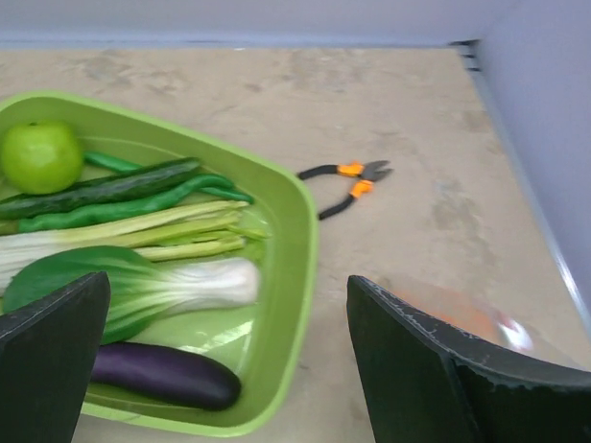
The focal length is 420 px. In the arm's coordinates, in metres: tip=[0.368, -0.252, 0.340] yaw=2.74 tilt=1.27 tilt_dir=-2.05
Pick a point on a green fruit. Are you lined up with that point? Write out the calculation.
Green fruit: pixel (42, 151)
Going straight down, the gripper lands at: (167, 355)
Offset right in the picture ≈ -0.138 m
Offset up in the picture ≈ 0.182 m
Picture right, in the arm's axes = (cos(yaw), sin(yaw)) = (cos(2.74), sin(2.74)) = (-0.920, 0.391)
Picture up, in the arm's axes = (-sin(yaw), cos(yaw)) = (-0.391, -0.920)
Move = offset right * picture right + offset up * picture up = -0.138 * (-0.920, 0.391) + 0.182 * (-0.391, -0.920) = (0.056, -0.221) m
Target = tip + move = (0.368, -0.252) + (0.056, -0.221) = (0.424, -0.473) m
Length of the move = sqrt(0.056^2 + (-0.221)^2) = 0.228 m
Lined up (within 0.02 m)? 0.228 >= 0.02, so no
